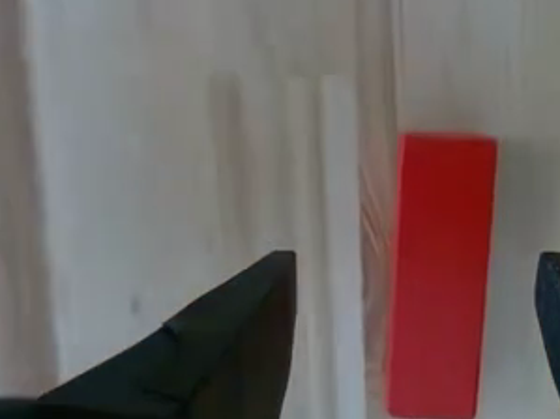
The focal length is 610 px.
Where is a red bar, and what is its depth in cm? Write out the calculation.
Location: (444, 275)
Opposite edges: (394, 274), (487, 280)
Span in the image = √((487 − 394)² + (280 − 274)²) = 93 px
Real span ≈ 2.2 cm
Distance from the camera = focal length × real span / span in the image = 610 × 2.2 / 93 = 14.4 cm
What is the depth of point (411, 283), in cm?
14.1
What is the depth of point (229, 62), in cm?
16.3
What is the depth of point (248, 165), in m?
0.17
